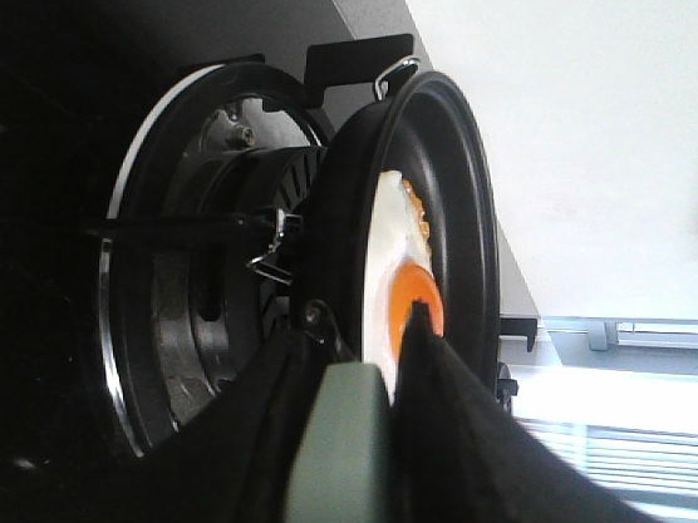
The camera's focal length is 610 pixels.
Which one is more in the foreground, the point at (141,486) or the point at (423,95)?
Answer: Weighing the point at (141,486) against the point at (423,95) for camera distance, the nearer is the point at (141,486).
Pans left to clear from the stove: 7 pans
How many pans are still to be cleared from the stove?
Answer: There are 7 pans left to clear.
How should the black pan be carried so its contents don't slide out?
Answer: Keep it level and move slowly.
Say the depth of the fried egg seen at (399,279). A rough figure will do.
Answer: Relative to the camera, the fried egg seen at (399,279) sits at a depth of 0.22 metres.
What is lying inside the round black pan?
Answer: A fried egg is lying in the pan.
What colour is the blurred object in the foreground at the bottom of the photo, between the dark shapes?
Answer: It is pale green.
